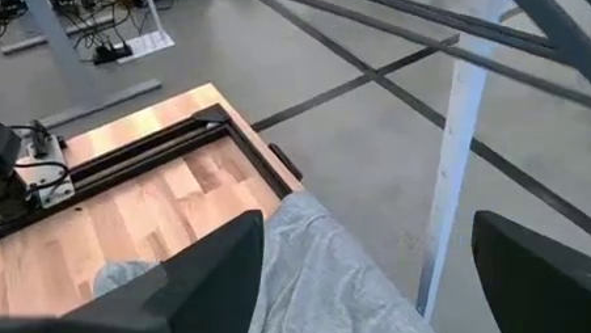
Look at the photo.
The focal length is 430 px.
Camera-to-point (376, 215) range?
1.72 metres.

Depth check: which is nearer the camera, point (50, 71) or point (97, 202)?
Point (97, 202).

distance camera point (97, 167)
0.81 metres.

Please tell me the depth of point (488, 100) as seen from the camera.
2.15 metres.

Please tell me the depth of point (32, 75) as seen from the camera.
2.81 metres.

